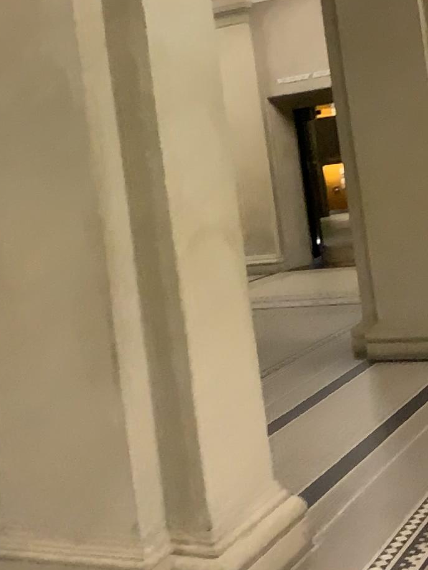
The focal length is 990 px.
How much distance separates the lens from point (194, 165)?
3.69 metres

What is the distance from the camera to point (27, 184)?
11.7 feet

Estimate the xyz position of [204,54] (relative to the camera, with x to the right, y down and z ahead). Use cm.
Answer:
(-4, -89, 377)

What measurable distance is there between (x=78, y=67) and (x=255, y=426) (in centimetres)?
155

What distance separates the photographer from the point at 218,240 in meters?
3.76

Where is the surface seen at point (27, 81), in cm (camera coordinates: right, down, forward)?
(-67, -72, 349)

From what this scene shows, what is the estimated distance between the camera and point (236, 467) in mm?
3791

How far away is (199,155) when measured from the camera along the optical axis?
3.71 metres

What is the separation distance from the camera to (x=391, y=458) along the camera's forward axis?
4.91 meters

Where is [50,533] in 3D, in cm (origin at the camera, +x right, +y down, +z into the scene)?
(-59, 89, 374)

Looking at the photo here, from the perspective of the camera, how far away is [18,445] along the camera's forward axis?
3.78m

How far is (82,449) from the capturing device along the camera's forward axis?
364cm

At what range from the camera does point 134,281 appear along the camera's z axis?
3571 mm
